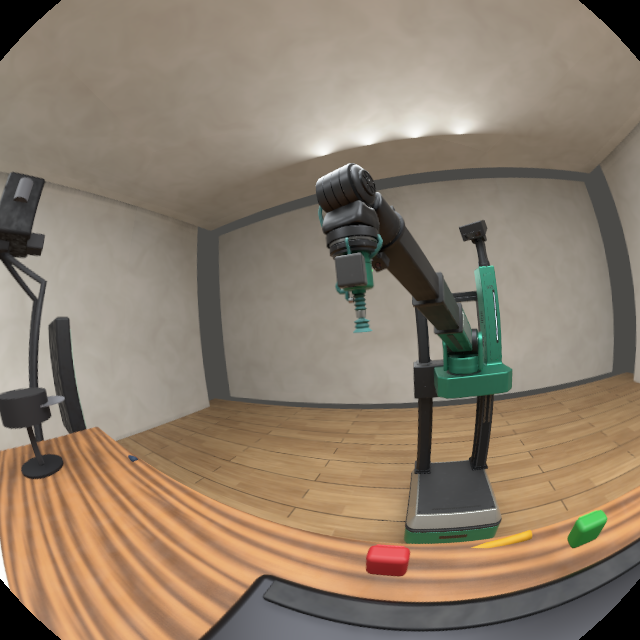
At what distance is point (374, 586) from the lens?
0.651 feet

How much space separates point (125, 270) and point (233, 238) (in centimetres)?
209.3

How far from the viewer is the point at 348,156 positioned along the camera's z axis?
2.331 m

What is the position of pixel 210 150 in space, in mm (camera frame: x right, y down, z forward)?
(-1094, -1693, 1904)

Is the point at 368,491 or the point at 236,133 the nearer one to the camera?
the point at 368,491

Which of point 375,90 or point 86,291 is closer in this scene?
point 375,90

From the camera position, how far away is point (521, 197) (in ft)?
7.791

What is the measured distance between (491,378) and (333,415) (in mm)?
2431

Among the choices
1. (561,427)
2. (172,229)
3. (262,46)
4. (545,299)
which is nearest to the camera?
(262,46)

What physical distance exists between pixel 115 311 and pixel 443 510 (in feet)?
11.516

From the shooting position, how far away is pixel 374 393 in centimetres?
325.2

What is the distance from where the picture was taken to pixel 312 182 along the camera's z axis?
112.45 inches

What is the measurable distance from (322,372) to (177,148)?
10.962 ft

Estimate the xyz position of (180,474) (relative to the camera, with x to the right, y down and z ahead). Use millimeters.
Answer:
(-1186, 1313, 1588)

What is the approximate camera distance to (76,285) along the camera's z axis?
177.3cm

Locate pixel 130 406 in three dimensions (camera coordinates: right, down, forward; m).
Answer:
(-2.334, 1.065, 2.299)

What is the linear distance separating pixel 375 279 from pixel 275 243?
1694mm

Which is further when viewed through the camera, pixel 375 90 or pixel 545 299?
pixel 545 299

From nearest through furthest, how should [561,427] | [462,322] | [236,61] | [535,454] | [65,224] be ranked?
[462,322] < [236,61] < [535,454] < [561,427] < [65,224]

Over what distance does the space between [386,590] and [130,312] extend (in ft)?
11.168

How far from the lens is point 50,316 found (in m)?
1.458

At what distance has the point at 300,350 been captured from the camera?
364.9 cm

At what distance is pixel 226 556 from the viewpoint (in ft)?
0.860
